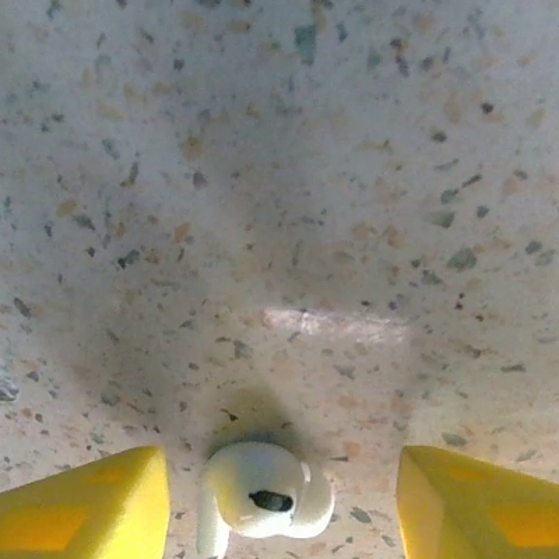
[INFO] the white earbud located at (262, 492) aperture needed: 15 mm
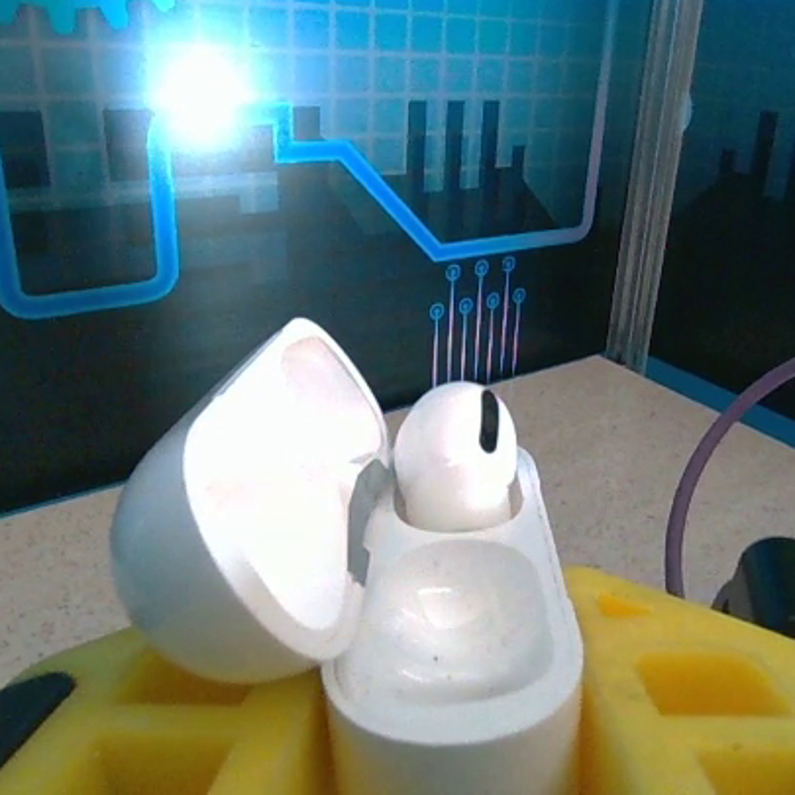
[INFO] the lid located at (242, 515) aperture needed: 22 mm
